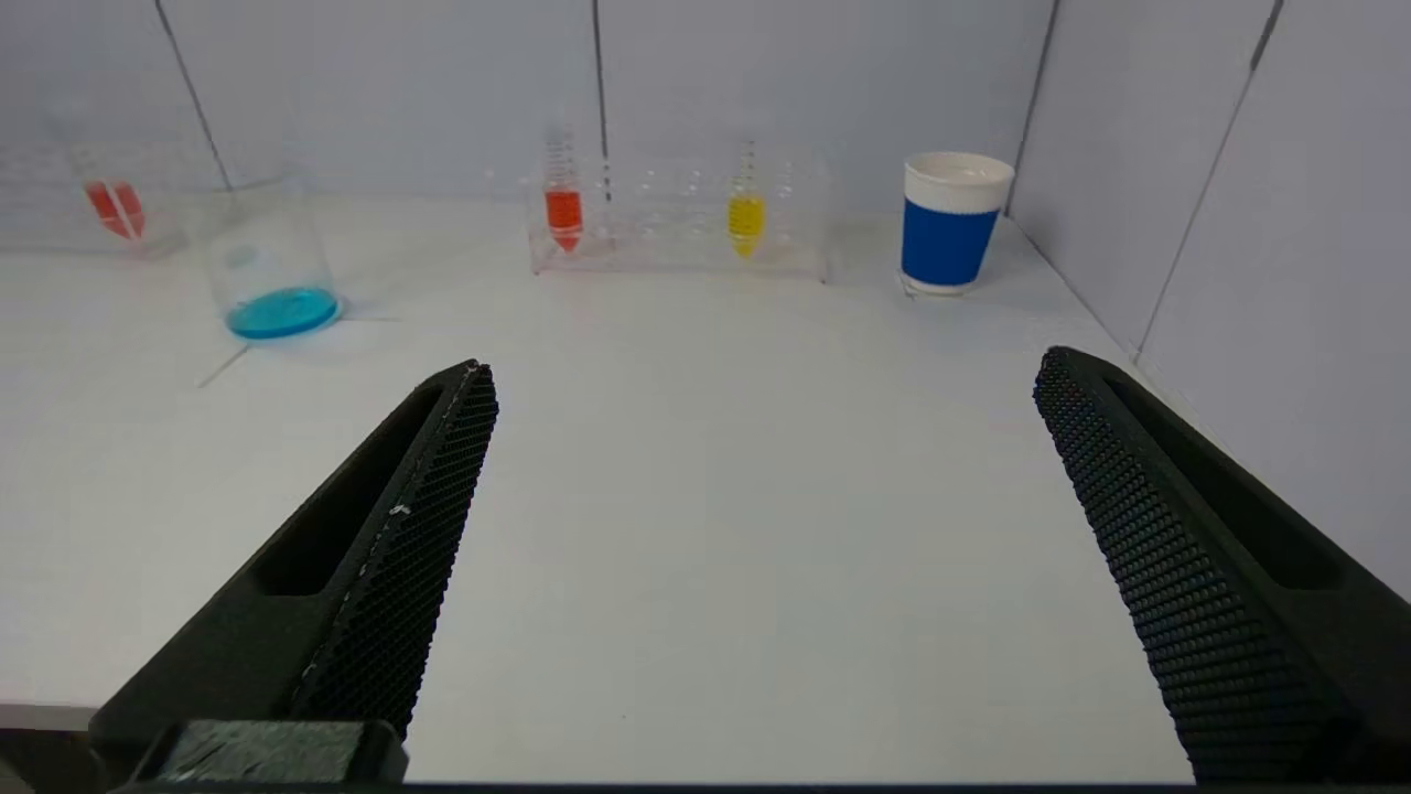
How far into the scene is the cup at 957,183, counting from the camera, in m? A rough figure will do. 0.49 m
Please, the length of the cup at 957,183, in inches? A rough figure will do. 4 in
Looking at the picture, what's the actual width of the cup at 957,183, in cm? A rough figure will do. 6 cm
